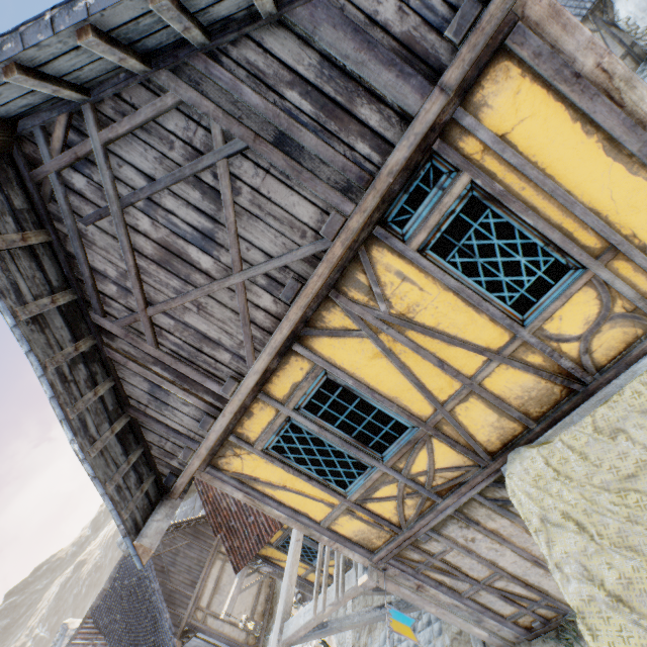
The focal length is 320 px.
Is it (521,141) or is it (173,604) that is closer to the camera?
(521,141)

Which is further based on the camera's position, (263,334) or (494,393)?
(494,393)

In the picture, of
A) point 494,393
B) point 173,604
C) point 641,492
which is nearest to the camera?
point 641,492

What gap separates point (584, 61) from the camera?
7.75 ft

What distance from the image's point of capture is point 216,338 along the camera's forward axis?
3250 millimetres

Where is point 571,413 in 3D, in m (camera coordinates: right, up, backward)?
(2.55, -0.93, -3.32)

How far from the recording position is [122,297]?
3178 millimetres

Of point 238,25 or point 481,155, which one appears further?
point 481,155

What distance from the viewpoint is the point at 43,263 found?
2.90 m

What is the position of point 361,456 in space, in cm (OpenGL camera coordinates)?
(46, -162, -395)

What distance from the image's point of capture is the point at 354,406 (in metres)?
3.72

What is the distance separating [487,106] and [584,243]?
1.43 metres

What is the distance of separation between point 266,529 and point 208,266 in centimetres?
862

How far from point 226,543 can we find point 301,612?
204 inches

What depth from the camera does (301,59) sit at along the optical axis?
2.29m

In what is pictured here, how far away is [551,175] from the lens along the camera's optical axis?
2633 mm

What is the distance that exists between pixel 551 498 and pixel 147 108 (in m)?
4.74

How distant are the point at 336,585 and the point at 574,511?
4.19 metres

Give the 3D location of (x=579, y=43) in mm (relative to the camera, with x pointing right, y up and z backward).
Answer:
(1844, 2012, -2328)

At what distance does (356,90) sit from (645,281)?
2.98 m

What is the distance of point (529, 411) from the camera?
11.5 ft

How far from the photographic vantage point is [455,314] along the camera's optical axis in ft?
10.4

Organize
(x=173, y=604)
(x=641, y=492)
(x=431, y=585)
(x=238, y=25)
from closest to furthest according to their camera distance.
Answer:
(x=238, y=25), (x=641, y=492), (x=431, y=585), (x=173, y=604)
